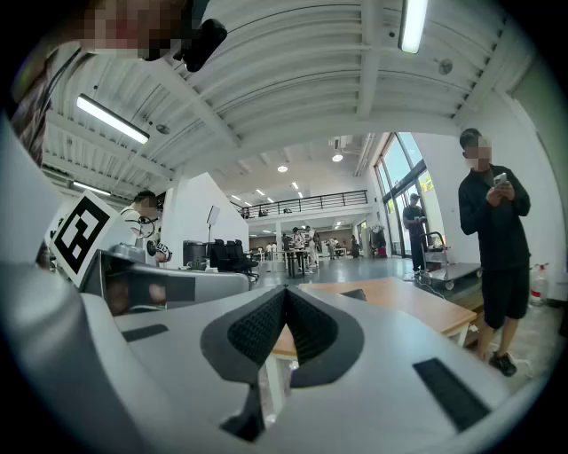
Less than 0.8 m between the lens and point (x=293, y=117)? No.
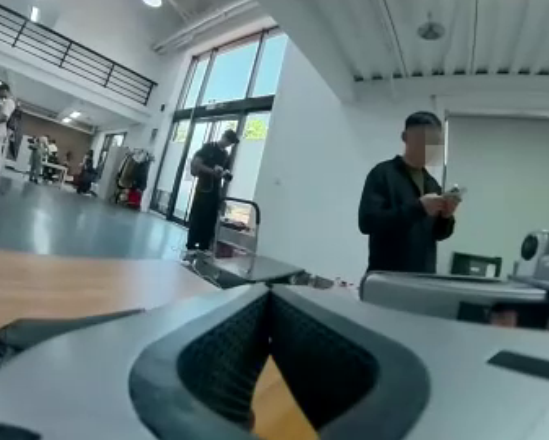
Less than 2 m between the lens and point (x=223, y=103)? No.
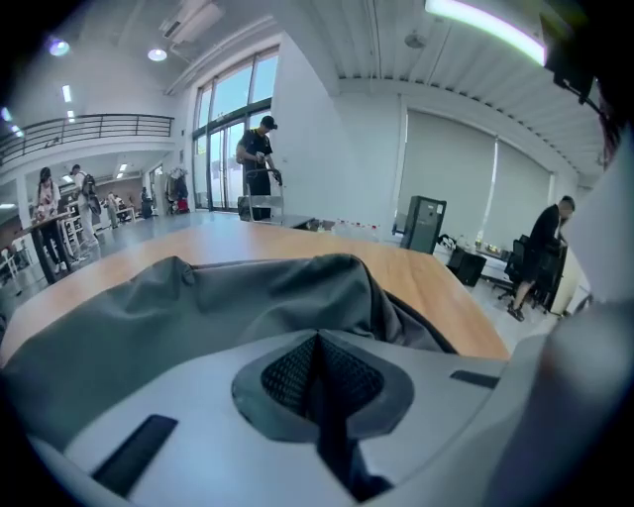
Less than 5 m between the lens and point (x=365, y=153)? Yes.
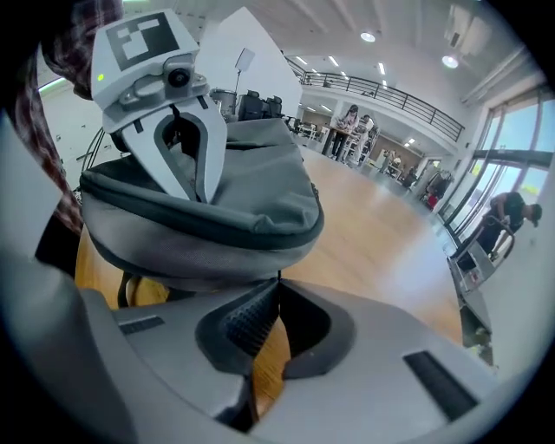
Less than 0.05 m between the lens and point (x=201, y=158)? No.
